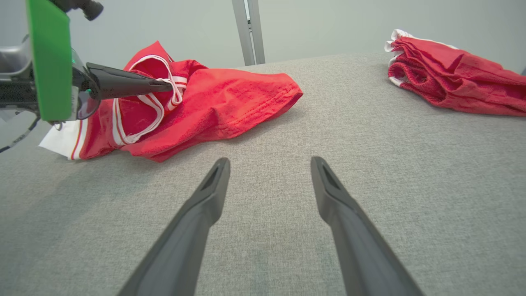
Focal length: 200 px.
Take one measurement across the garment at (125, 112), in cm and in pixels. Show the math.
Physical size ≈ 27.8 cm
Edges: (42, 141), (247, 72)
Size in the image = √((247 - 42)² + (141 - 72)²) = 216 px
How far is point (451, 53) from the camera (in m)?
0.235
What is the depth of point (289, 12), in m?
0.631
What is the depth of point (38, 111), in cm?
14.7
